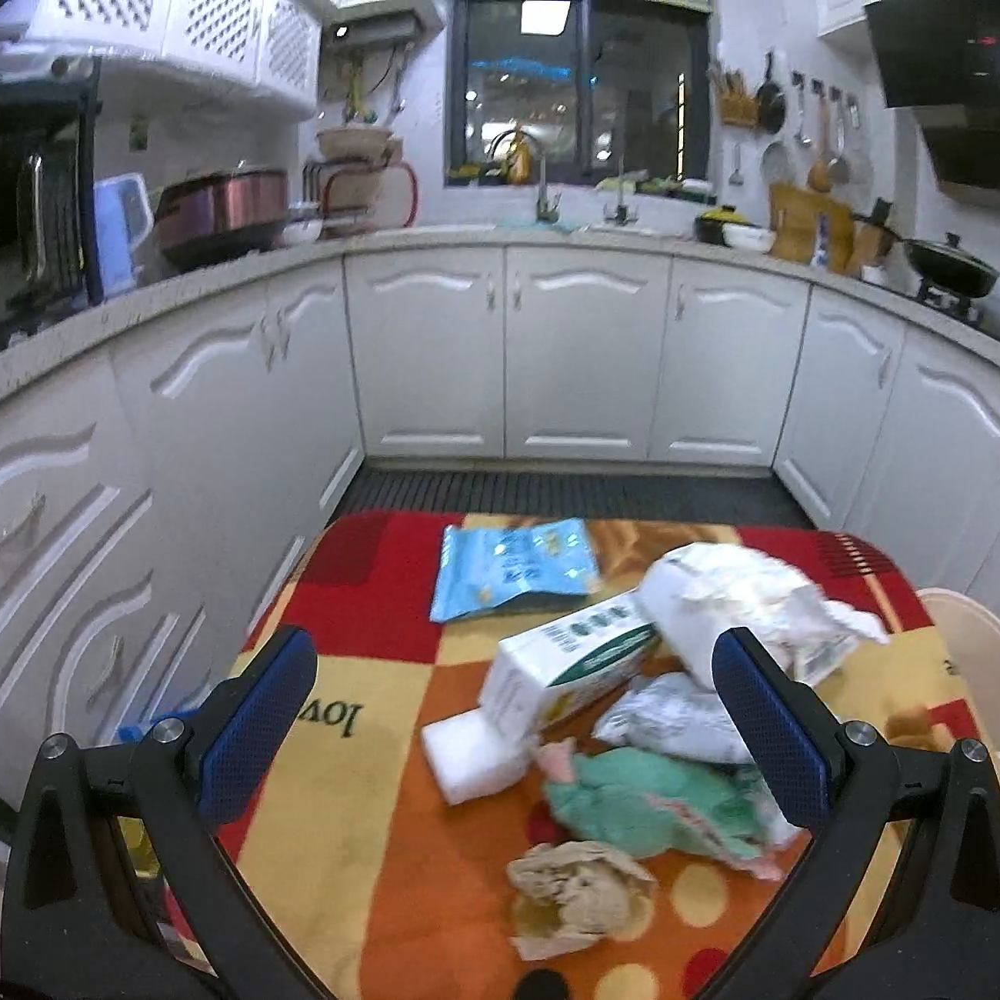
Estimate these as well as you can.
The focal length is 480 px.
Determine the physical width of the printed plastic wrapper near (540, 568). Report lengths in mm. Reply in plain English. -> The printed plastic wrapper near (540, 568) has a width of 60 mm.
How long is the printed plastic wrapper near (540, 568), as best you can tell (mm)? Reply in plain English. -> Measured end to end, the printed plastic wrapper near (540, 568) is approximately 118 mm.
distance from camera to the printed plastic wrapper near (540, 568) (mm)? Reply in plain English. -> The scene depth at the printed plastic wrapper near (540, 568) is 329 mm.
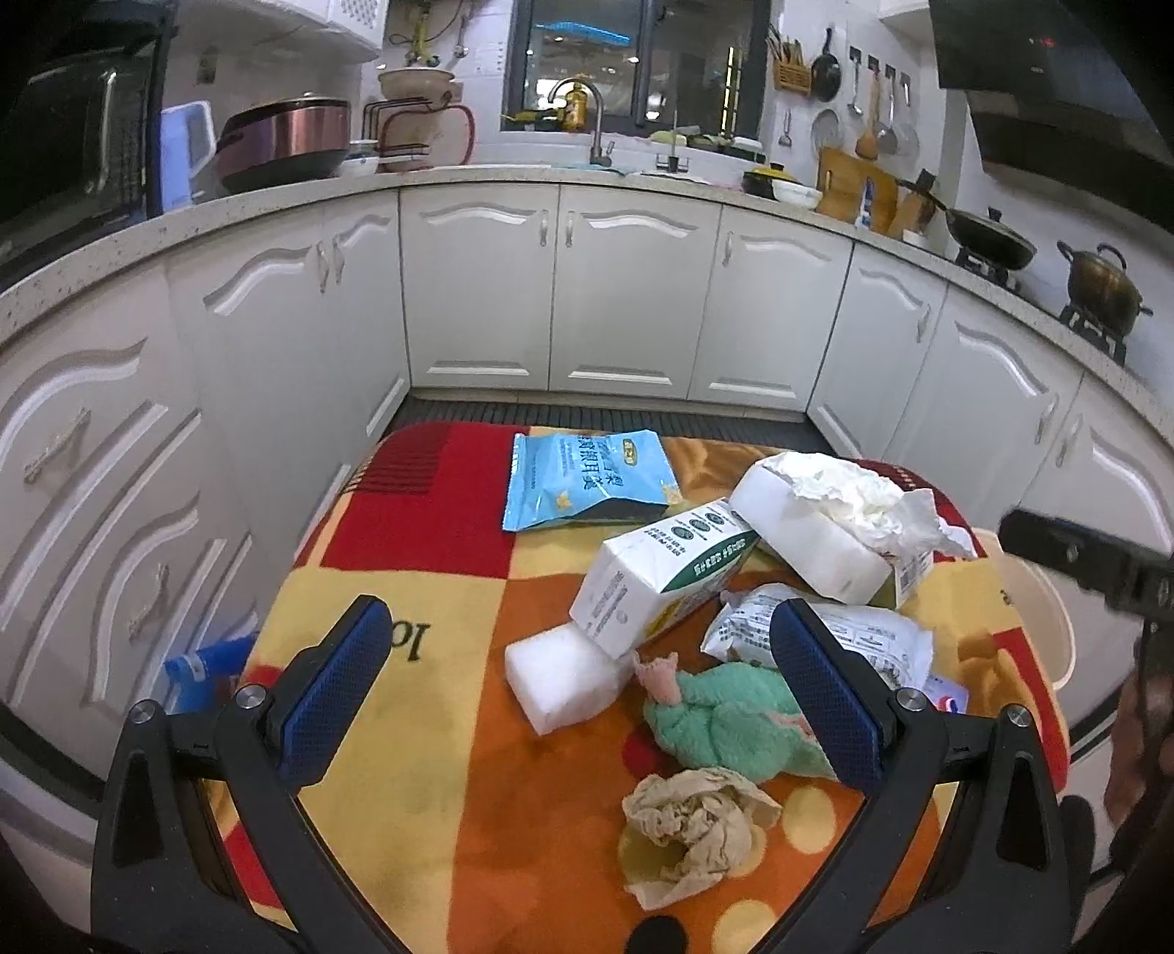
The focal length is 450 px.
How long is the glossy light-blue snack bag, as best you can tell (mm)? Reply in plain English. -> Measured end to end, the glossy light-blue snack bag is approximately 117 mm.
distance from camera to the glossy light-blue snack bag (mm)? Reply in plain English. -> The scene depth at the glossy light-blue snack bag is 289 mm.
